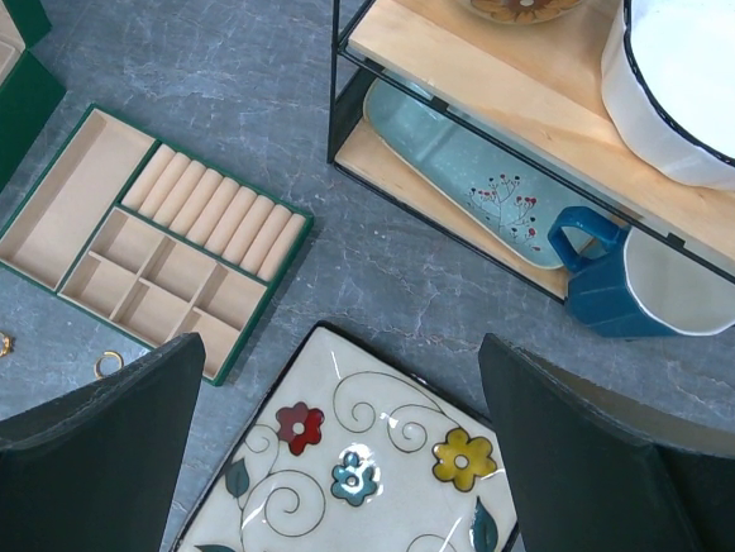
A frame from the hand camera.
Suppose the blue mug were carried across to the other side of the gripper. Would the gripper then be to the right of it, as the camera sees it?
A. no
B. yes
B.
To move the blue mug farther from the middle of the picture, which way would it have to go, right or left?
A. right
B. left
A.
